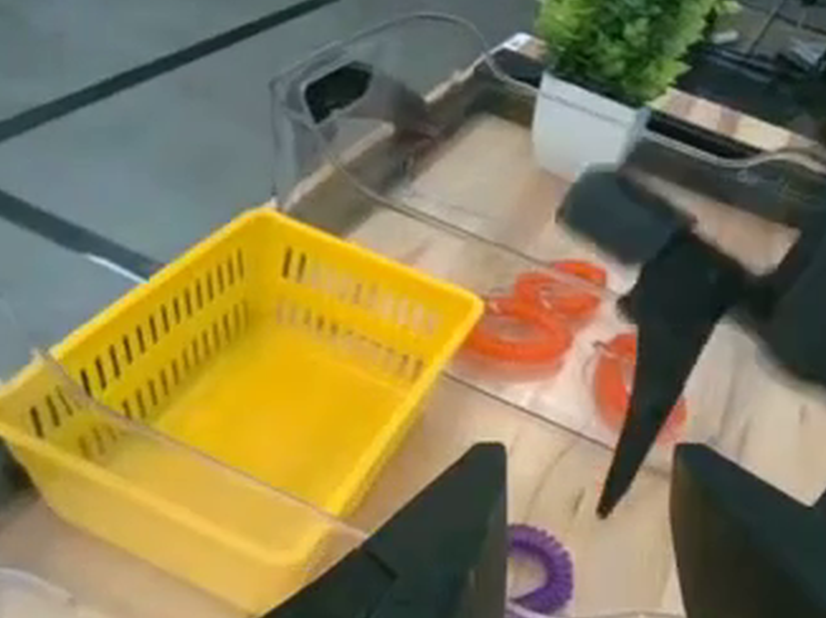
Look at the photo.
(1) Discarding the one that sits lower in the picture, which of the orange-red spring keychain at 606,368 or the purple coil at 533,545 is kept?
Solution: The orange-red spring keychain.
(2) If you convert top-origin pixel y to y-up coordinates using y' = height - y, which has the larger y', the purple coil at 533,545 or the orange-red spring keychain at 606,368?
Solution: The orange-red spring keychain.
